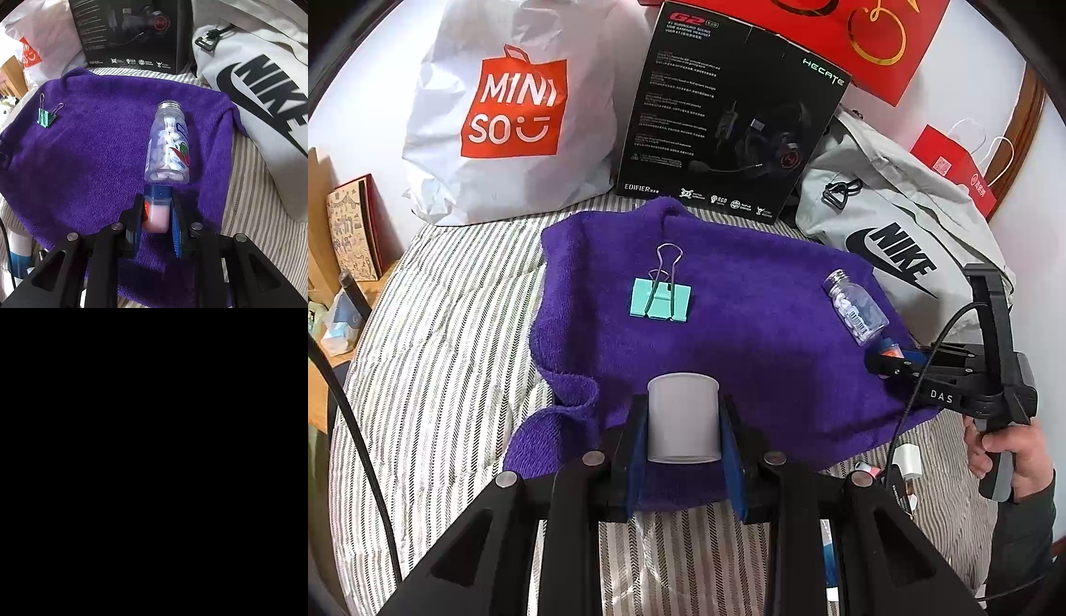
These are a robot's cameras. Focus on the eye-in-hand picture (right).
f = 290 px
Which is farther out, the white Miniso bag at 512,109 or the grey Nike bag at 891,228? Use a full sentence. From the camera's viewpoint, the farther of the white Miniso bag at 512,109 and the grey Nike bag at 891,228 is the grey Nike bag.
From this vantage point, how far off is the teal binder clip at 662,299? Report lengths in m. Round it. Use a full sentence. From the lens, the teal binder clip at 662,299 is about 0.21 m away.
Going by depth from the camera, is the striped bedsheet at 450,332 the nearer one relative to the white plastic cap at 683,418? no
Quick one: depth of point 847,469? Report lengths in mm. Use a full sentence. Relative to the camera, point 847,469 sits at a depth of 179 mm.
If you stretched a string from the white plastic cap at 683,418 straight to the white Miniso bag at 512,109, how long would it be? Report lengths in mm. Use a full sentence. Between the white plastic cap at 683,418 and the white Miniso bag at 512,109, the distance is 227 mm.
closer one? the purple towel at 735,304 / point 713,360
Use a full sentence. Measured from the camera, the closer of the purple towel at 735,304 and point 713,360 is point 713,360.
